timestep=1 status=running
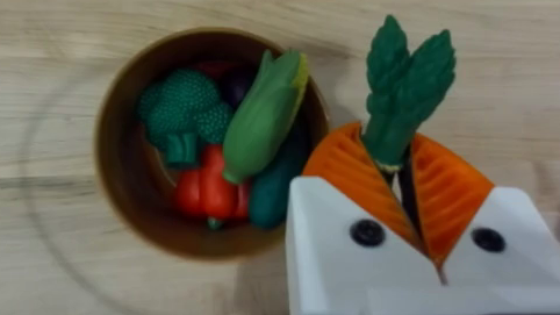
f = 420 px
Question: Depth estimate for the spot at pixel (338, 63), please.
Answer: ~314 mm.

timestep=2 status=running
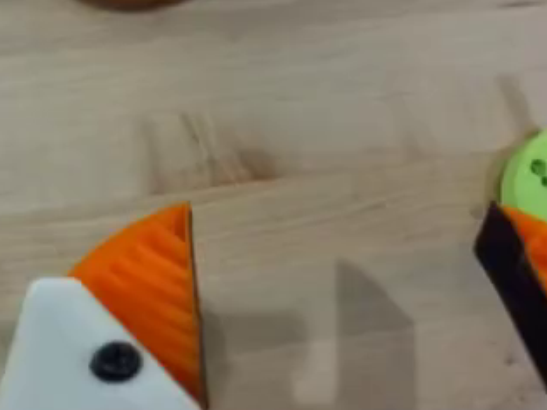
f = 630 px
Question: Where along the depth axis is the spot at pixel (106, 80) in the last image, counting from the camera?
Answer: ~256 mm.

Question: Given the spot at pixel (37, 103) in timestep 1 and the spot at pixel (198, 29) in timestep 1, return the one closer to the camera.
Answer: The spot at pixel (198, 29) in timestep 1.

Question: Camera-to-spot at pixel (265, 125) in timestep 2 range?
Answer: ~268 mm.

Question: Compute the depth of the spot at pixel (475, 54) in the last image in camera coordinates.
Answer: ~302 mm.

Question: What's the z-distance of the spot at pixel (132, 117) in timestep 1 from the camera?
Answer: ~262 mm.

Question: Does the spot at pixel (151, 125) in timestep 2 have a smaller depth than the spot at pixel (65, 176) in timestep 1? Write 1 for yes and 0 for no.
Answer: 1

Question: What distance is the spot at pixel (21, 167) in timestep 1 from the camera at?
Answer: ~294 mm.

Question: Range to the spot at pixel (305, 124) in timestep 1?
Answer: ~259 mm.

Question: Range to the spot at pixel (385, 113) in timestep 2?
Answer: ~283 mm.

